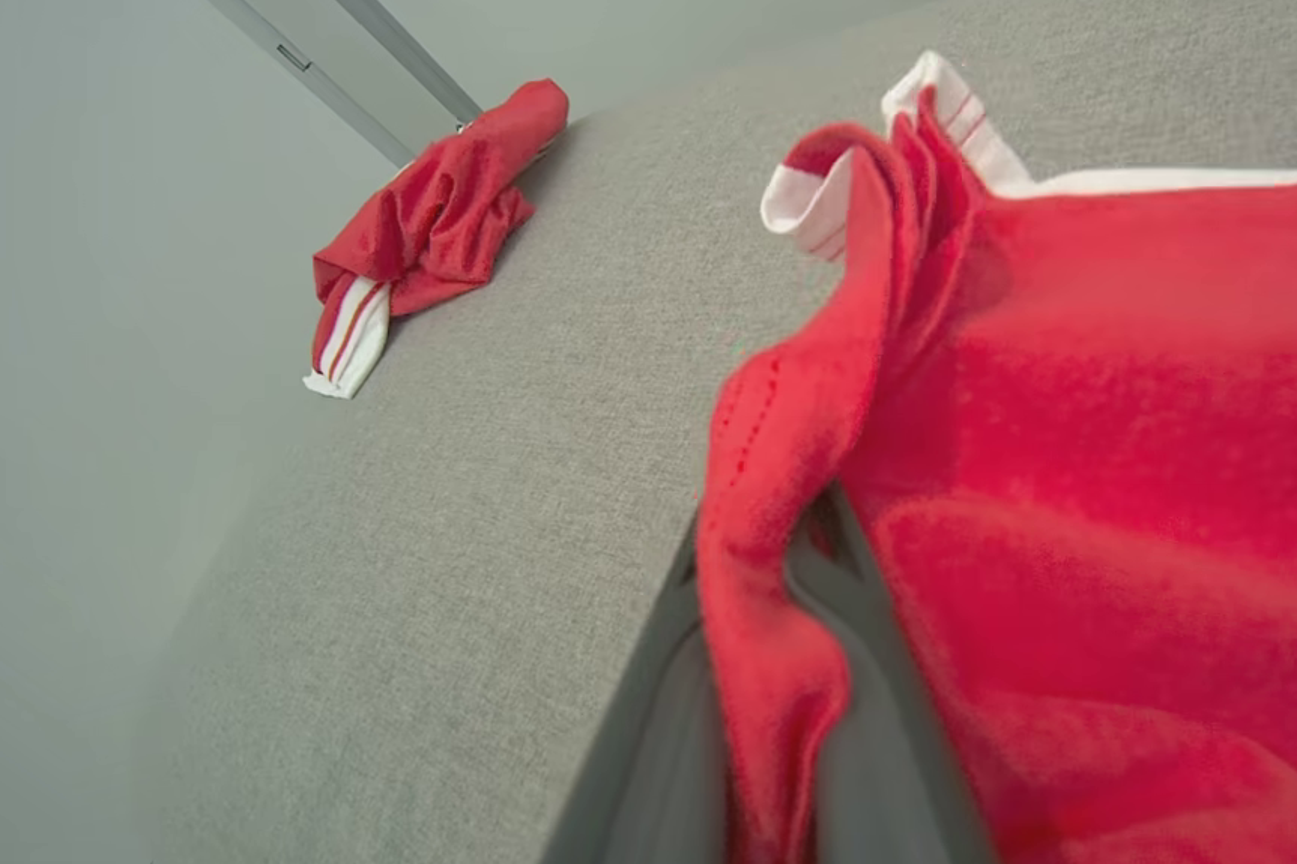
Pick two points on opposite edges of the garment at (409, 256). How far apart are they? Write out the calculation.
Actual size ≈ 19.9 cm
Edges: (313, 342), (566, 118)
Size in the image = √((566 - 313)² + (342 - 118)²) = 338 px
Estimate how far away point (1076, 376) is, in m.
0.13
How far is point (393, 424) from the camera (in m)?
0.36
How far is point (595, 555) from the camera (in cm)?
22.7
